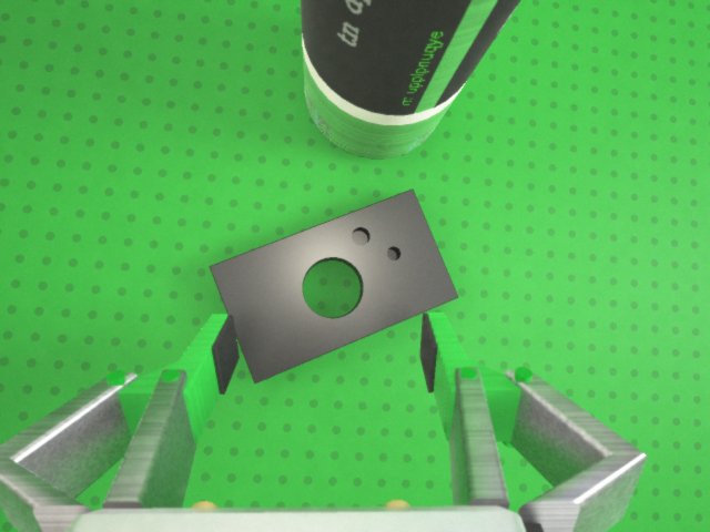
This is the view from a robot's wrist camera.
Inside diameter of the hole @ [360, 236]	8 mm
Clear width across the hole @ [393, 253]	6 mm
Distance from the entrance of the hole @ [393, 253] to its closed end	9 mm
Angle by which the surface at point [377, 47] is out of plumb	0°
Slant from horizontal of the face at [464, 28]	90°
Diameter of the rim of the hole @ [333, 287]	26 mm
